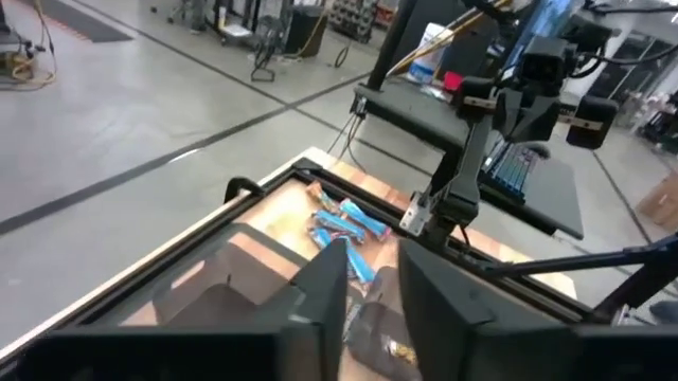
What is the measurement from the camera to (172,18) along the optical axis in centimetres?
414.4

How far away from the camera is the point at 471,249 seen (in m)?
0.784

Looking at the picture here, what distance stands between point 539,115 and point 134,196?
1906 mm

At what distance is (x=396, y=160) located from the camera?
304.7 centimetres

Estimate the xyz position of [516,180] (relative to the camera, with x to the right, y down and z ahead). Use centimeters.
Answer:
(50.5, -3.8, 98.8)

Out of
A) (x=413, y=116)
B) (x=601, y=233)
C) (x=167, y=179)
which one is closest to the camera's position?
(x=413, y=116)

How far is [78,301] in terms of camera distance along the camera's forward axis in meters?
0.447

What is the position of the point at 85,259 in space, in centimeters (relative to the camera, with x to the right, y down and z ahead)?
(-106.9, 27.6, 141.5)

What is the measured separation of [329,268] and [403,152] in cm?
319.2

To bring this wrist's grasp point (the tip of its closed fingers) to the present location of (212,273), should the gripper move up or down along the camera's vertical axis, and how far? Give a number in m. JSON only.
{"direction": "down", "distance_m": 0.101}

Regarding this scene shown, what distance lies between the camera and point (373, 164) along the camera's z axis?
2.831m

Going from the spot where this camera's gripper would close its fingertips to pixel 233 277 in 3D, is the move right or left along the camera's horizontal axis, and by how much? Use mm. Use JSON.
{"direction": "left", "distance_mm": 179}

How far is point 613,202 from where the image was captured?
3480 mm

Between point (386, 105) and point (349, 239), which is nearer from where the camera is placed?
point (349, 239)

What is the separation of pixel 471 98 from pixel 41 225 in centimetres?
182.3

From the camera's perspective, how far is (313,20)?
4.123 meters

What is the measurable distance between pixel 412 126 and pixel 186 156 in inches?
65.78

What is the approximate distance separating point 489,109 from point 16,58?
10.875ft

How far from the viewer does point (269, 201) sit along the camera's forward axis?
73.7cm

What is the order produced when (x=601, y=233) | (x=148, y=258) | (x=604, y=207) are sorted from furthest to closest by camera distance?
(x=604, y=207), (x=601, y=233), (x=148, y=258)

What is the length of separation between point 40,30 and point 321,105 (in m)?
2.511

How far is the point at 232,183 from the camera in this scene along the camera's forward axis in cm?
71.7

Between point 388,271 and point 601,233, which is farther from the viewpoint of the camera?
point 601,233

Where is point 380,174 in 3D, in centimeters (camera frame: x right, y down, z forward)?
(30.9, -15.6, 273.1)

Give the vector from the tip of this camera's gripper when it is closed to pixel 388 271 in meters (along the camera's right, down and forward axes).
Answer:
(0.069, 0.114, 0.476)

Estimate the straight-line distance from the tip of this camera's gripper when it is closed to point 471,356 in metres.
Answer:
0.053
